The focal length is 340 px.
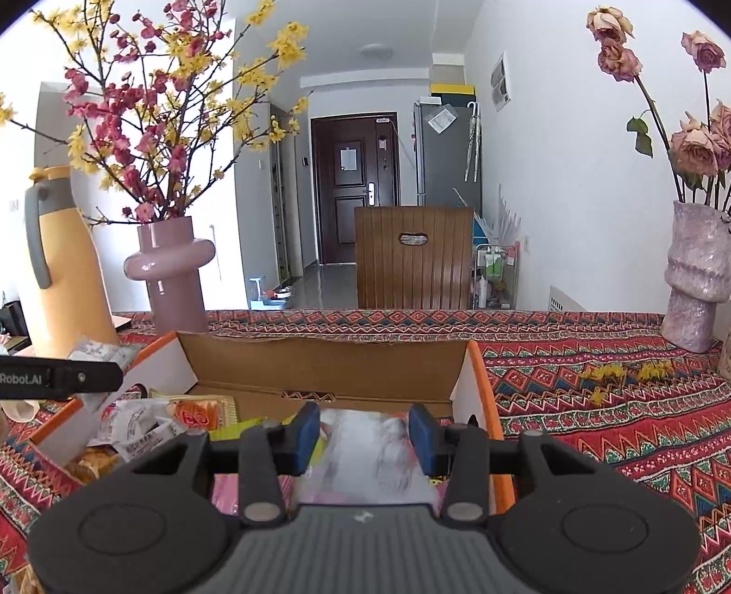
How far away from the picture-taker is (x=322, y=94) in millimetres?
4000

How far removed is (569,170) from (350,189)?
3.778 metres

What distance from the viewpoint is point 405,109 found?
402.3cm

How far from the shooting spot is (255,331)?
541mm

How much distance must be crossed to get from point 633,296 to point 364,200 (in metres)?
4.202

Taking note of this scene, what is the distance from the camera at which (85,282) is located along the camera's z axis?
33.6 centimetres

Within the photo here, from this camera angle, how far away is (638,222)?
705mm

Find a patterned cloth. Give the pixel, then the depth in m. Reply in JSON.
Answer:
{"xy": [619, 412], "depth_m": 0.271}

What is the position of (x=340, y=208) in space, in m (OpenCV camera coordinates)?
(-0.346, -1.237, 4.697)

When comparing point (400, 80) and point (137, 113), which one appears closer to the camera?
point (137, 113)

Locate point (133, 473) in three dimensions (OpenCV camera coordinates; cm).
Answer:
(-5.3, 3.8, 5.7)

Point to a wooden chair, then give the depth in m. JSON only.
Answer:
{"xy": [412, 259], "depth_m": 1.119}

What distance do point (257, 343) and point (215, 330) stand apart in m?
0.253

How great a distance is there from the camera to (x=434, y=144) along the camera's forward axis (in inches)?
108.06

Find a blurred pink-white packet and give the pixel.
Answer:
[369, 459]

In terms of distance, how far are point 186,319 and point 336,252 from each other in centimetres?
441.4

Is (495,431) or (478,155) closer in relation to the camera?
(495,431)

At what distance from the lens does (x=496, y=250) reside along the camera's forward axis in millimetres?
1854

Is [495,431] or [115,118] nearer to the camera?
[495,431]

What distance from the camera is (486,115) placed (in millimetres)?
2370
